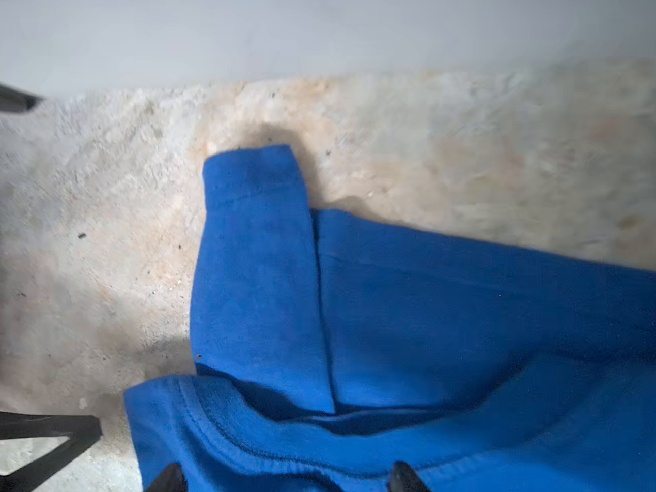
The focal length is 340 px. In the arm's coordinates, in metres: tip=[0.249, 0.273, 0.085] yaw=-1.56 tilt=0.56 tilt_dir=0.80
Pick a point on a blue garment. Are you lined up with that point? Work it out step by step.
Blue garment: pixel (572, 391)
Spot straight below the gripper: (330, 401)
Gap right in the image ≈ 0.083 m
Gap up in the image ≈ 0.015 m
Image right, in the arm's axes = (cos(yaw), sin(yaw)) = (cos(-1.56), sin(-1.56)) = (0.011, -1.000)
Image up, in the arm's axes = (-sin(yaw), cos(yaw)) = (1.000, 0.011)
Move = gap right × image right + gap up × image up = 0.083 × (0.011, -1.000) + 0.015 × (1.000, 0.011) = (0.016, -0.083) m
Target = tip + move = (0.249, 0.273) + (0.016, -0.083) = (0.265, 0.190) m
Length of the move = √(0.016² + (-0.083)²) = 0.085 m
Lined up (within 0.02 m)? 0.085 ≥ 0.02, so no
